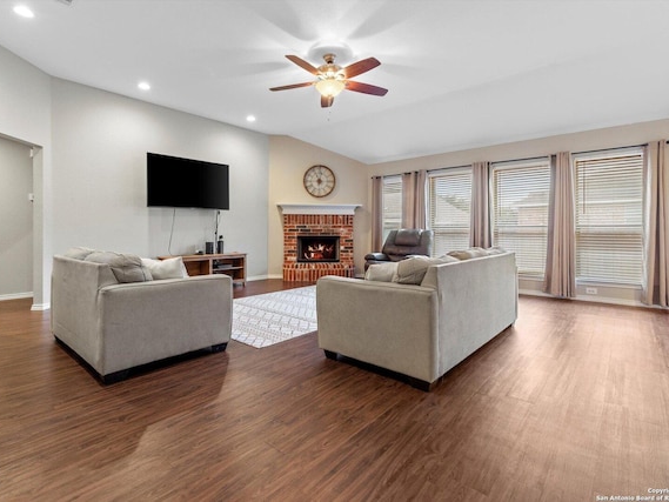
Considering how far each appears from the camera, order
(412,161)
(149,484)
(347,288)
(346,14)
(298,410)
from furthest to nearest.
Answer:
1. (412,161)
2. (346,14)
3. (347,288)
4. (298,410)
5. (149,484)

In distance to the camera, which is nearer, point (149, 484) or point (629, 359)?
point (149, 484)

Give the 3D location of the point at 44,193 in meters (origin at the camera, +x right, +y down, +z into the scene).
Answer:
(-3.69, -0.73, 4.10)

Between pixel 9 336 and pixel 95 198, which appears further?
pixel 95 198

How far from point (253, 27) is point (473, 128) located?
3.81 m

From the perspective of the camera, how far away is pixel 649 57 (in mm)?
3595

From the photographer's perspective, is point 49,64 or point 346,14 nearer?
point 346,14

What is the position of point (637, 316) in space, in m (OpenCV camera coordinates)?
(3.62, 0.79, 4.17)

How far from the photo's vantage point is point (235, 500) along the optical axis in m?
1.22

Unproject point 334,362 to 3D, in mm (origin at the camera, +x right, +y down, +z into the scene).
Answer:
(-5, 861, 2588)

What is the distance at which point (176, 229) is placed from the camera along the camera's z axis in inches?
218

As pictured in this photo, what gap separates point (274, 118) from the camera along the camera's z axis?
577cm

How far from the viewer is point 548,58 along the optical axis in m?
3.68

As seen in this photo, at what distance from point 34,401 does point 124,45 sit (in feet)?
11.3

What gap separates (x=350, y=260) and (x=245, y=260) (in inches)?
87.4

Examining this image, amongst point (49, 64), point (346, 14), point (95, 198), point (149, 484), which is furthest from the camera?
point (95, 198)

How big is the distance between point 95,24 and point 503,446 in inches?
180

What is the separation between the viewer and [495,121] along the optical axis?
17.1 ft

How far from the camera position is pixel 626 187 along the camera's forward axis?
496 cm

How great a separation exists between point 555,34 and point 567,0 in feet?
1.65

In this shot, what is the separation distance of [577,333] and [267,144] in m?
6.00

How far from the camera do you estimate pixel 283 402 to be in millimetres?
1945

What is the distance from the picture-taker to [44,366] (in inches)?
94.3
